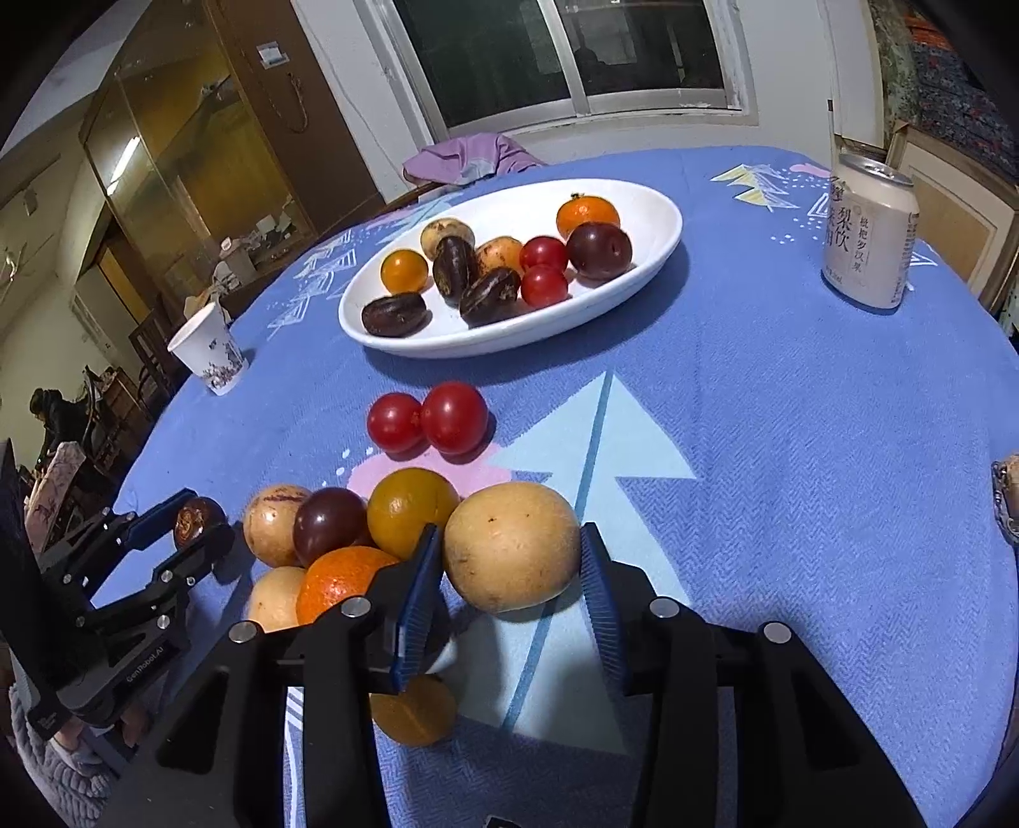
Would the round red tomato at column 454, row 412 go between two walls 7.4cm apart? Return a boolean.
true
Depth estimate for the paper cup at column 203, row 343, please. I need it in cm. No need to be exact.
30
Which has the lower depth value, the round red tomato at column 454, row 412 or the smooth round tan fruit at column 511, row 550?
smooth round tan fruit
